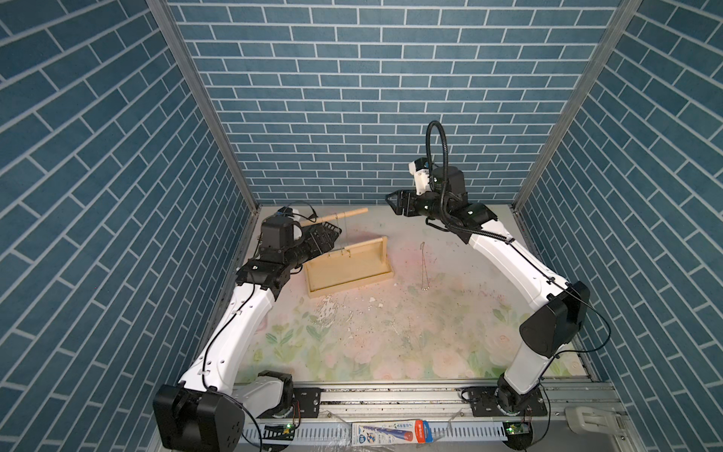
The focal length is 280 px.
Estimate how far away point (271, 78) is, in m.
0.85
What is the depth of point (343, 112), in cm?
94.1
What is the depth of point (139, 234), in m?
0.66
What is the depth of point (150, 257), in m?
0.69
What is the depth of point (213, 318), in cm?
95.5
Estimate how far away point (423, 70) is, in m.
0.84
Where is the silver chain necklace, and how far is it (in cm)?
(425, 280), 99.9 cm
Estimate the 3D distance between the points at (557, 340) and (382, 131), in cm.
80.3
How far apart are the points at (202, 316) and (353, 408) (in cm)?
56.8
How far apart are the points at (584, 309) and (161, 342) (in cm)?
97.4
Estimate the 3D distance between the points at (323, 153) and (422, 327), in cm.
72.4
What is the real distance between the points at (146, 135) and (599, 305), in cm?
132.1
